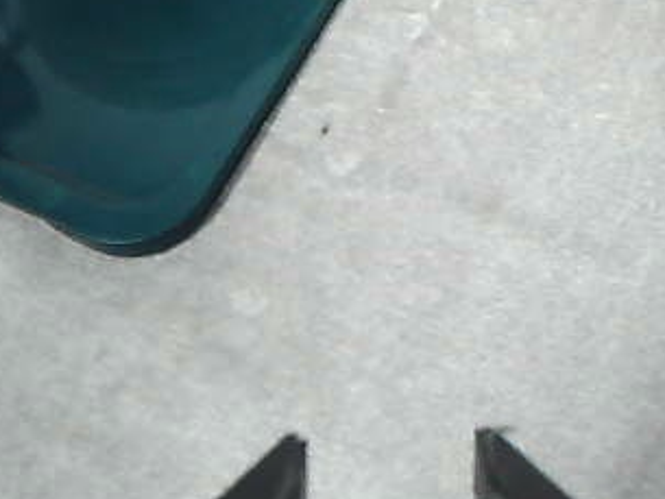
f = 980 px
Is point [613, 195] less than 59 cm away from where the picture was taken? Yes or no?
Yes
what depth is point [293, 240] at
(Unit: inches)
11.3 in
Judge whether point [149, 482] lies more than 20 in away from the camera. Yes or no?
No
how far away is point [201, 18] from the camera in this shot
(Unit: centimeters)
31.8 cm
